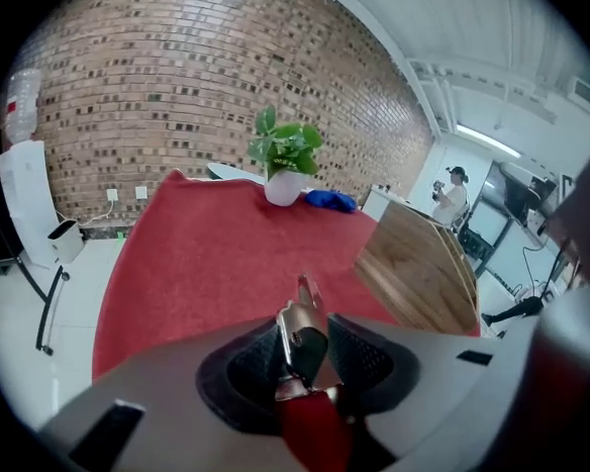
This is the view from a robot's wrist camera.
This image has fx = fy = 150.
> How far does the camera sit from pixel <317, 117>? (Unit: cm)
154.0
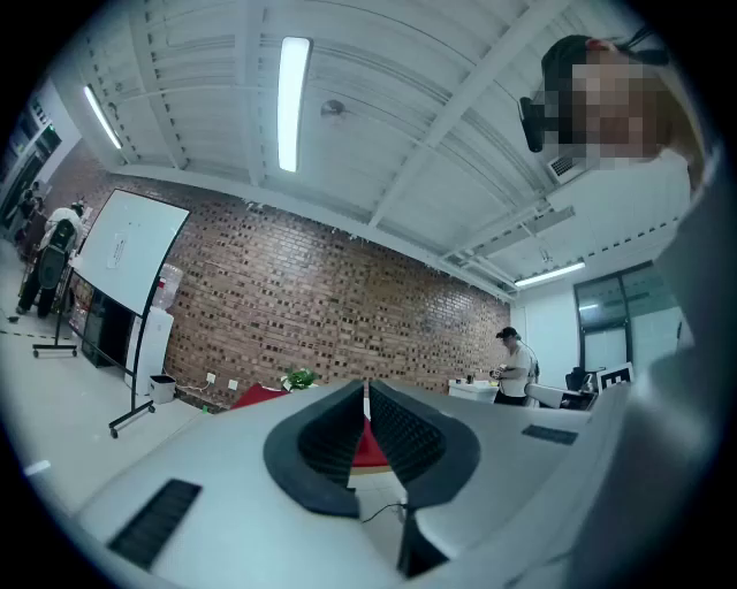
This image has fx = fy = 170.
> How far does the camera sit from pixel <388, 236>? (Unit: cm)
321.3
